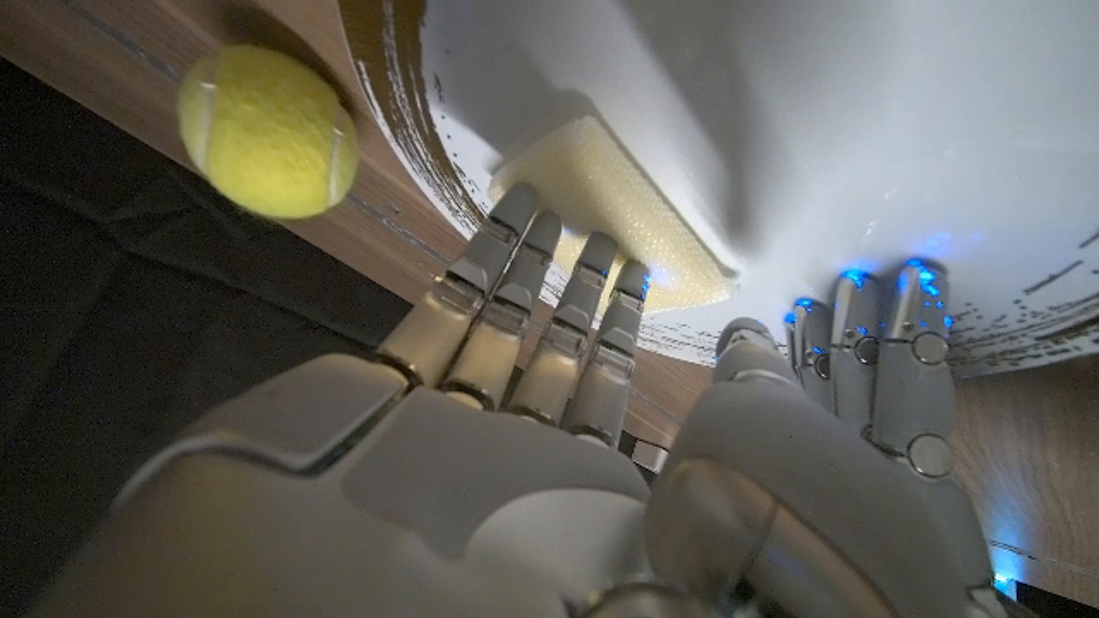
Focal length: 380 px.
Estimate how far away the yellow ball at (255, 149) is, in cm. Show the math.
Physical size ≈ 6.0 cm
Edge pixels: (222, 193), (314, 71)
Size in the image = √((314 − 222)² + (193 − 71)²) = 153 px
Distance from the camera = focal length × physical size ÷ size in the image = 380 × 6.0 ÷ 153 = 14.9 cm
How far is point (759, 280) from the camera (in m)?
0.15
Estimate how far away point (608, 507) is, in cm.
6.2
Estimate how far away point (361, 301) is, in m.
0.52
